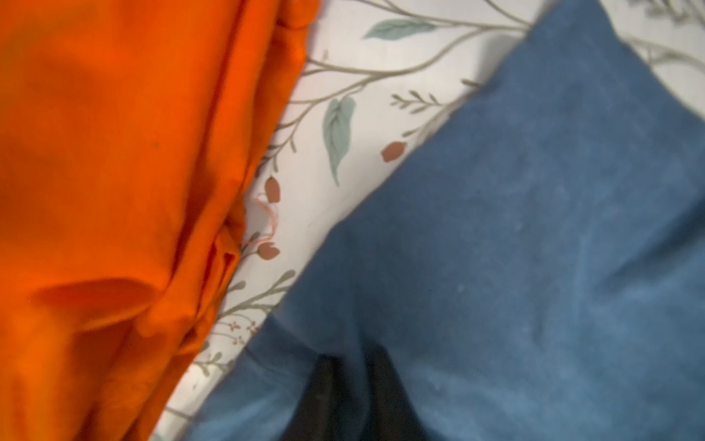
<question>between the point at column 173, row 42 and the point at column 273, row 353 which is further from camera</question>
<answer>The point at column 273, row 353.</answer>
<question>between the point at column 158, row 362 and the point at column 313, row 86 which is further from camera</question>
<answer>The point at column 313, row 86.</answer>
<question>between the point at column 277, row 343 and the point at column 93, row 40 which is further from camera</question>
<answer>The point at column 277, row 343.</answer>
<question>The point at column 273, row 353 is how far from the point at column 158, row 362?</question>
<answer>0.037 meters.</answer>
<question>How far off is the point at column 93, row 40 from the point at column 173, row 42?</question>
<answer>0.021 meters.</answer>
